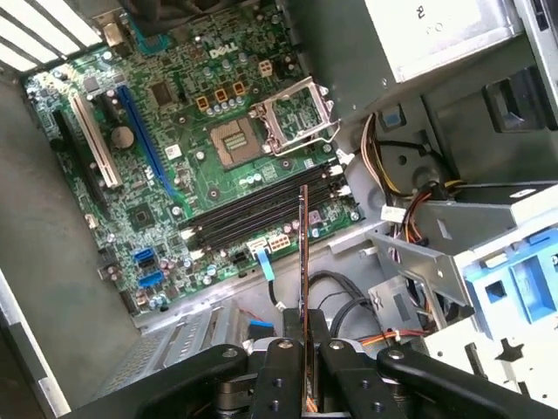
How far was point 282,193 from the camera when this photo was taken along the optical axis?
0.331m

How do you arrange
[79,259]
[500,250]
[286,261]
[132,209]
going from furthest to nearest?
[286,261]
[132,209]
[79,259]
[500,250]

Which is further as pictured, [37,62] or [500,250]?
[37,62]

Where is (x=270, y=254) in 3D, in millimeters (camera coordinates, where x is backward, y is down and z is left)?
(-336, 40, 9)

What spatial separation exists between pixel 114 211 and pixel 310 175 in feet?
0.622

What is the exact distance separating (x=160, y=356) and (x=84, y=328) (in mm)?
63

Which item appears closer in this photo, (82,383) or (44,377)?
(44,377)

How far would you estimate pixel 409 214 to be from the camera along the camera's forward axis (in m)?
0.315

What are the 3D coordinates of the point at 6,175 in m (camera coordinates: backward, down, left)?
(-0.248, -0.027, 0.199)

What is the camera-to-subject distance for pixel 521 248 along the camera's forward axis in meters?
0.204

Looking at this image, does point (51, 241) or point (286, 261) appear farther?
point (286, 261)

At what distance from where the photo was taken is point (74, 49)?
0.307 metres

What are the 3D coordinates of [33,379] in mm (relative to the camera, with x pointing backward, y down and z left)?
(-177, 86, 128)

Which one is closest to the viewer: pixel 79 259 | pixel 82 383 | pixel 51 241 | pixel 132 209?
pixel 82 383

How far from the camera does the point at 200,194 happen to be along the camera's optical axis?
0.331m

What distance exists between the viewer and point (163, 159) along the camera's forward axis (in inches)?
12.86

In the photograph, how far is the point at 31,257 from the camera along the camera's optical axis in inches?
9.42

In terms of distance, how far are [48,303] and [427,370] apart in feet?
0.804

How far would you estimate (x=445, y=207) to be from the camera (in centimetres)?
27.7

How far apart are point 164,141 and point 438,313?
0.279 m

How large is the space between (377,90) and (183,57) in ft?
0.642

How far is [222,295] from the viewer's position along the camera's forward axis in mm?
351

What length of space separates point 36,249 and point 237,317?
17.4 centimetres
